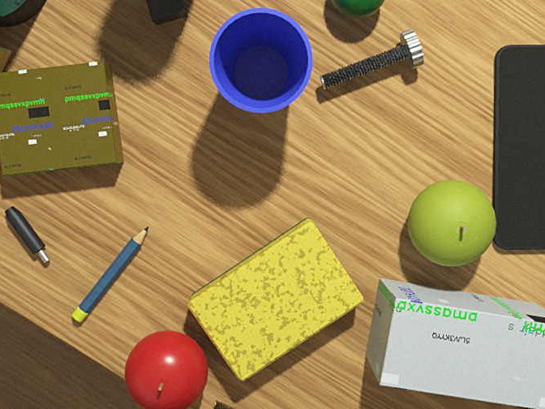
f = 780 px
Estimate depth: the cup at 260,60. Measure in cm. 60.0 cm
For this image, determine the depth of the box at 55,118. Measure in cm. 57.8 cm
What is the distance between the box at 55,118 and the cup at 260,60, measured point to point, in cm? 15.9 cm
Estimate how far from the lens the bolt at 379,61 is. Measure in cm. 58.7 cm
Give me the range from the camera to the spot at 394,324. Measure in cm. 54.5 cm
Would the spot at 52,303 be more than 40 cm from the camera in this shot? yes
